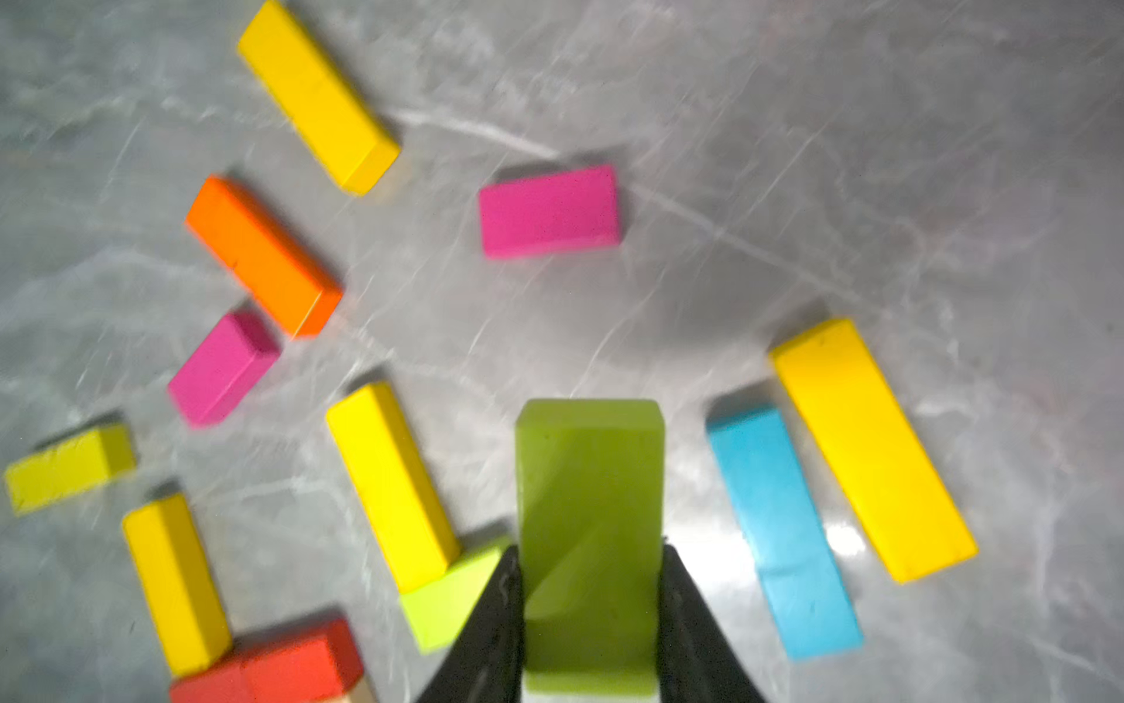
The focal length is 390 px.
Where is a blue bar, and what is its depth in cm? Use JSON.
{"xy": [785, 536], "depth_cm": 15.2}
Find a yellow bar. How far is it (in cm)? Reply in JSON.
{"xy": [870, 451], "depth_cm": 14.6}
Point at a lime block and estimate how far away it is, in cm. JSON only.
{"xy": [589, 462], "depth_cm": 7.7}
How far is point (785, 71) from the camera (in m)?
0.16
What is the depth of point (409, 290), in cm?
19.8
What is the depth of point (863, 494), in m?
0.15
